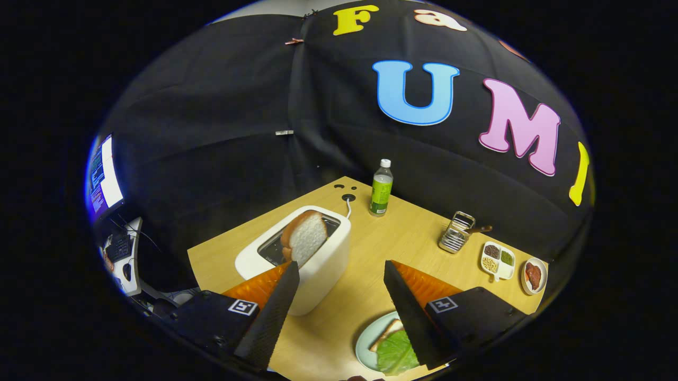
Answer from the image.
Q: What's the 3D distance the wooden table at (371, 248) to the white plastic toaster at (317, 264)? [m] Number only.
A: 0.253
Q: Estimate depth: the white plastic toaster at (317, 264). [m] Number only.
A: 0.219
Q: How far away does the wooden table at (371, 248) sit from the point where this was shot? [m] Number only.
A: 0.441
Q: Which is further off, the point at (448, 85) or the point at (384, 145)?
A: point at (384, 145)
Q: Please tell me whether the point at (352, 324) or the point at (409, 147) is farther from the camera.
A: point at (409, 147)
